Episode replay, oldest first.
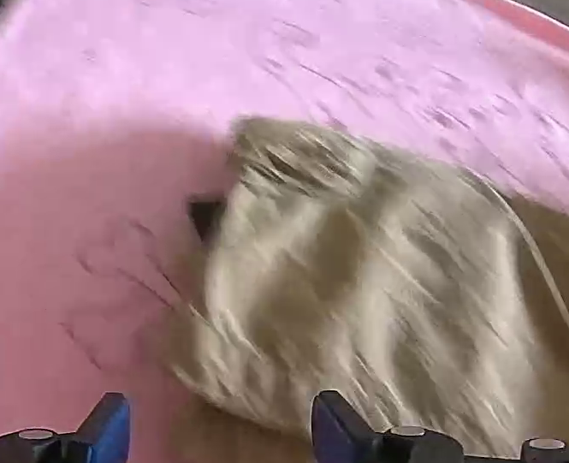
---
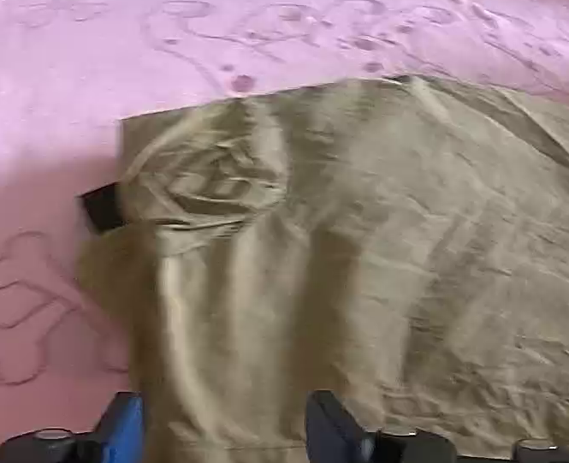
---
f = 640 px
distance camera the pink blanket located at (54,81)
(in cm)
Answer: 34.5
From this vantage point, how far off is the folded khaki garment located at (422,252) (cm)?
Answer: 22.1
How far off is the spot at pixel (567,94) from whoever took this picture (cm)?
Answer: 38.3
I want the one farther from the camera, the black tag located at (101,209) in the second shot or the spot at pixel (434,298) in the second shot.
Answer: black tag located at (101,209) in the second shot
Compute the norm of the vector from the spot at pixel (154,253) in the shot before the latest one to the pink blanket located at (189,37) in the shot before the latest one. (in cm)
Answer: 17.8
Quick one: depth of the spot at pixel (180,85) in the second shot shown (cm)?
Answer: 34.9
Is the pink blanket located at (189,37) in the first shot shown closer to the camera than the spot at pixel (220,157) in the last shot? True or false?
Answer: False
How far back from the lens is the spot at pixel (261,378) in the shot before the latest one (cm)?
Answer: 22.1
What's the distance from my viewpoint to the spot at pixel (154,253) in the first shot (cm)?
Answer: 28.7
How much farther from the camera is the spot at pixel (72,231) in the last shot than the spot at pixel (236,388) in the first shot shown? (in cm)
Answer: 5.2
